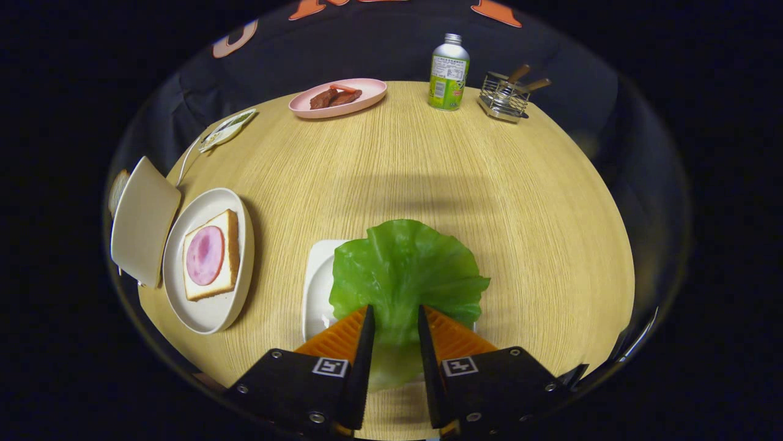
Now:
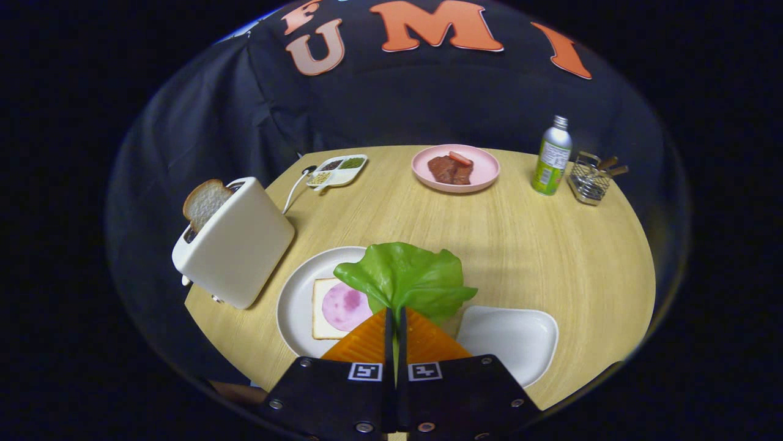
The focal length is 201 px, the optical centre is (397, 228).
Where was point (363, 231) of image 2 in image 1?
[232, 175]
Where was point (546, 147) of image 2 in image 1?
[435, 61]
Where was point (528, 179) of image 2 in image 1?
[425, 99]
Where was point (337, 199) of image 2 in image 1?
[220, 155]
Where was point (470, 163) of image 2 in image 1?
[355, 91]
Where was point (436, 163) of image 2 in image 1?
[317, 97]
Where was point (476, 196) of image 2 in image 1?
[356, 116]
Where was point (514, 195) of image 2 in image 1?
[404, 112]
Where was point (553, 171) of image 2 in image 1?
[447, 82]
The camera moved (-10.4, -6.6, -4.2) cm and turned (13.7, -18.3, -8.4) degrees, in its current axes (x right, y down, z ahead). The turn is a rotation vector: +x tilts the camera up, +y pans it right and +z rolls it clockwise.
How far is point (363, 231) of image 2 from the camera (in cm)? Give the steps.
In image 1: (232, 175)
Lens distortion: too large to triangulate
Estimated depth ≈ 36.1 cm
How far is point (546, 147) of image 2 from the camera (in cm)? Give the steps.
In image 1: (435, 61)
Lens distortion: too large to triangulate
Estimated depth ≈ 26.5 cm
